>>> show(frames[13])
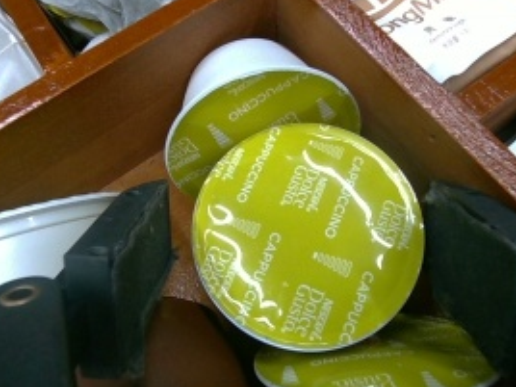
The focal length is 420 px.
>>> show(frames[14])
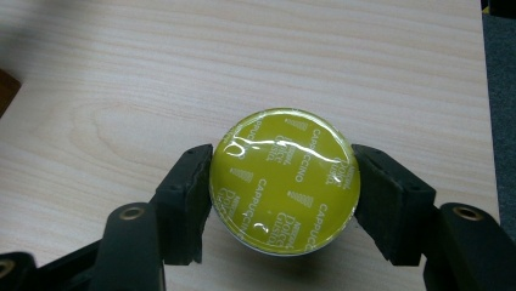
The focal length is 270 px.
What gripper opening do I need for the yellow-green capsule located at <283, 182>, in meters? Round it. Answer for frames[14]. Close to 0.05 m.
